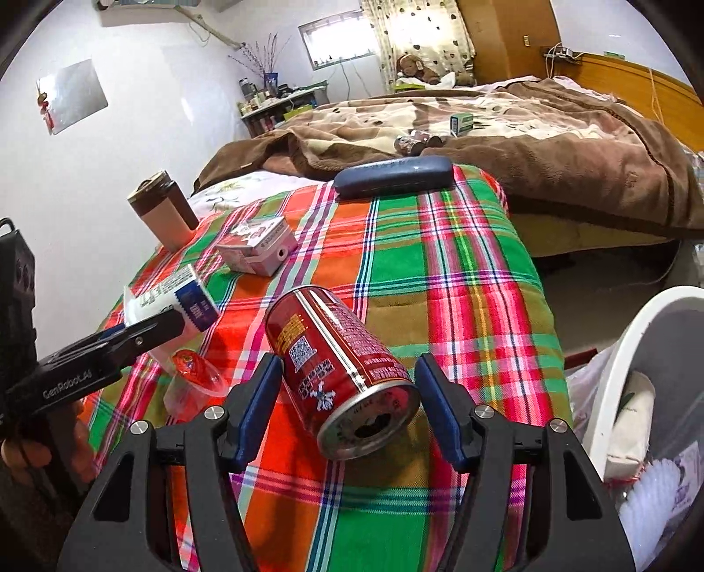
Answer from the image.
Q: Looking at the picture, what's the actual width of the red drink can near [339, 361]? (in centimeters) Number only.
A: 4.6
